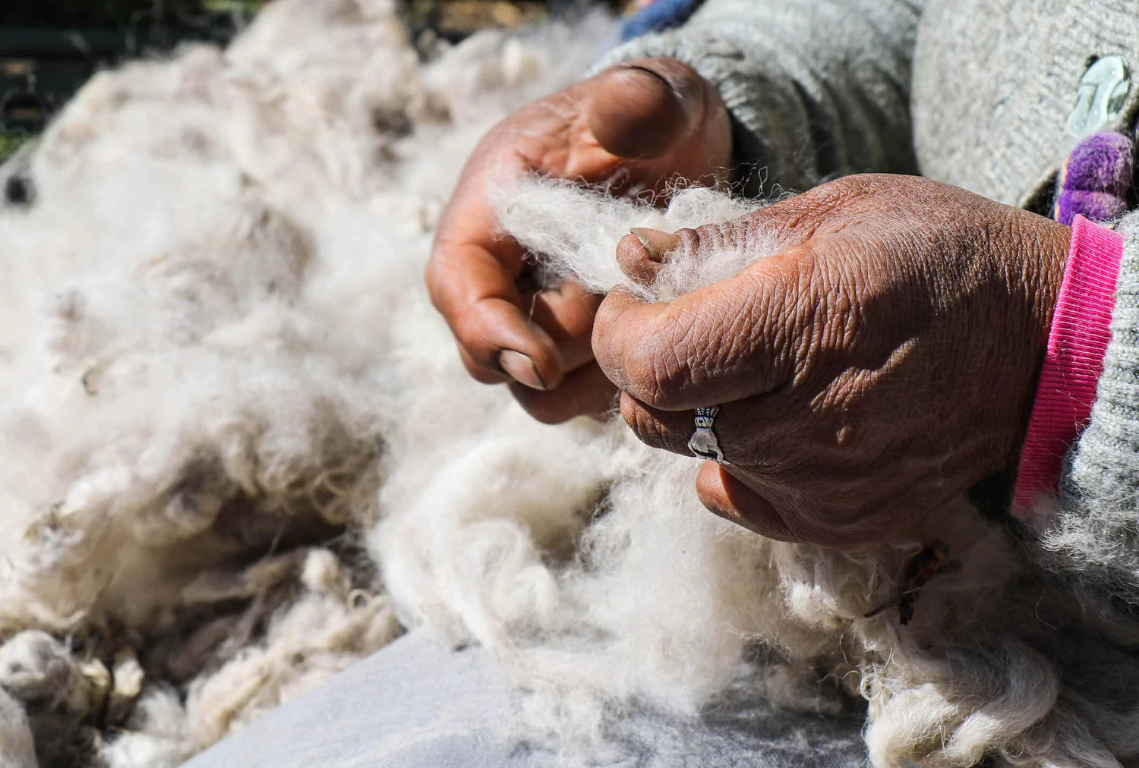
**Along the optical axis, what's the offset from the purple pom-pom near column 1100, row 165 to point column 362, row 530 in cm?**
~10.8 cm

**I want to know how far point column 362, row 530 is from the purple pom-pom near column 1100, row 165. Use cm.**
~23.3 cm

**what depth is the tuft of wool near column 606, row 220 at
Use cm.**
~35.2 cm

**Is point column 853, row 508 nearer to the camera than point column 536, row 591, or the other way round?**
point column 853, row 508

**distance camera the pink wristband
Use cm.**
~30.7 cm

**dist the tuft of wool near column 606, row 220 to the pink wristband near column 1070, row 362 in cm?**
~10.9 cm

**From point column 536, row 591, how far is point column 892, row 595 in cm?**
~9.3 cm

